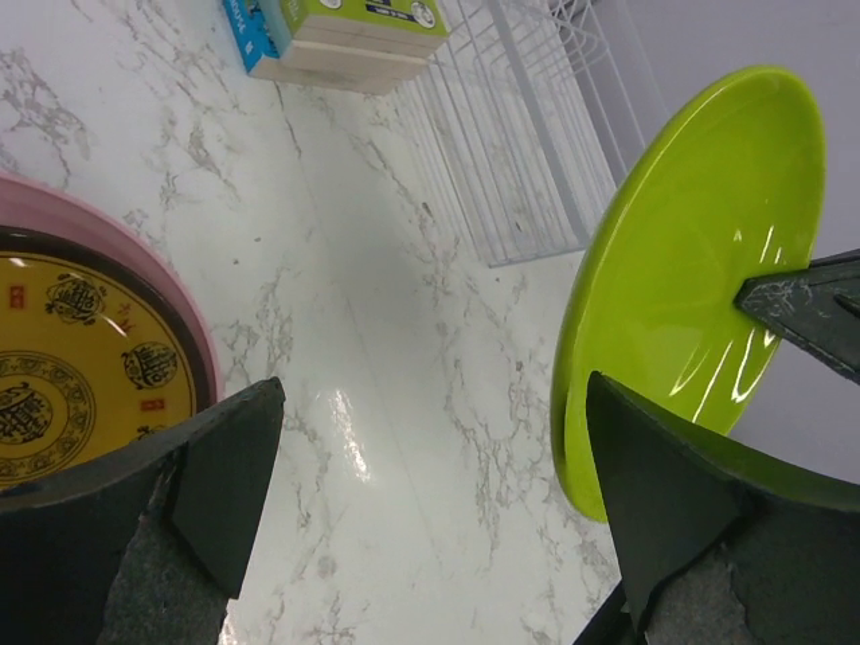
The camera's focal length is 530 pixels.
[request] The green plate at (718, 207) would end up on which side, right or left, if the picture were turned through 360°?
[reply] Right.
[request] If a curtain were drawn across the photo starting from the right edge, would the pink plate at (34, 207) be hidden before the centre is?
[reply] No.
